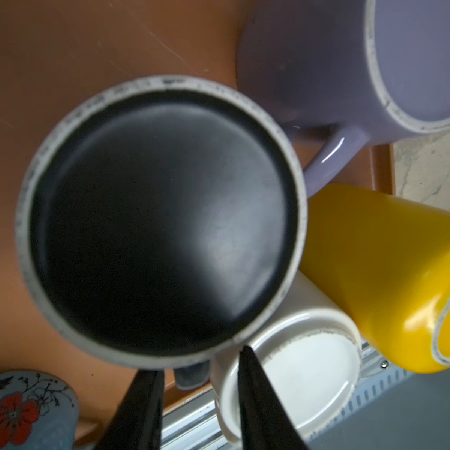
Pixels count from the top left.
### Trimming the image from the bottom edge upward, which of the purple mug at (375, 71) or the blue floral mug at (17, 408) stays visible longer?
The purple mug.

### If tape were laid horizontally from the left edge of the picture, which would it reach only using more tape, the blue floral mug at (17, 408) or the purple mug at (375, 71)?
The purple mug.

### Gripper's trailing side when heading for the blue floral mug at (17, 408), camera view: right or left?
Right.

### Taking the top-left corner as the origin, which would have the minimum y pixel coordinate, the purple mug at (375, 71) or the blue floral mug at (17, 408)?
The purple mug.

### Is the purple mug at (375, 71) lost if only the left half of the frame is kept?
Yes.

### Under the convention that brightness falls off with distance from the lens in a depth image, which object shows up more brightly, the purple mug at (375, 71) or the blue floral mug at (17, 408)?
The purple mug.

